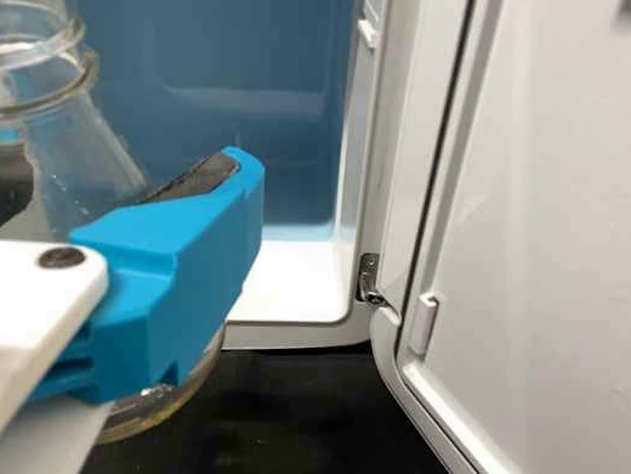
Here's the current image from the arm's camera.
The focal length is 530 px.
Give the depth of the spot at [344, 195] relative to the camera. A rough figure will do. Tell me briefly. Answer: Depth: 34 centimeters.
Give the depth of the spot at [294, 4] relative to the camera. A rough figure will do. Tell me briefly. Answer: Depth: 41 centimeters.
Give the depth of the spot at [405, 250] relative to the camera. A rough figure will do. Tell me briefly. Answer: Depth: 26 centimeters.
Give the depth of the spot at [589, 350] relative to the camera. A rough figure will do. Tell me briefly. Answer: Depth: 18 centimeters.
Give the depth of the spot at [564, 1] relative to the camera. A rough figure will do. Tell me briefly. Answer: Depth: 16 centimeters.
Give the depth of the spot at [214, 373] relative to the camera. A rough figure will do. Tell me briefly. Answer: Depth: 31 centimeters.
